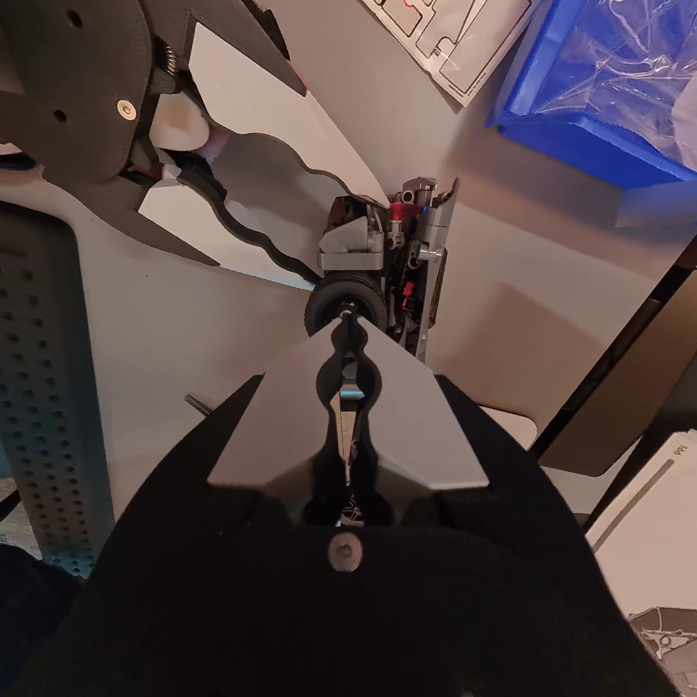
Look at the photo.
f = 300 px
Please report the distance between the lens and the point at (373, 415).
Roughly 80 mm
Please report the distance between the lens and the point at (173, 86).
Roughly 110 mm
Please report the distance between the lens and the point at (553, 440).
Roughly 355 mm
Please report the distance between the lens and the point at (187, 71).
Roughly 119 mm
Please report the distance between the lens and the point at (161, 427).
Roughly 348 mm
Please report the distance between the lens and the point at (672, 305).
Roughly 275 mm
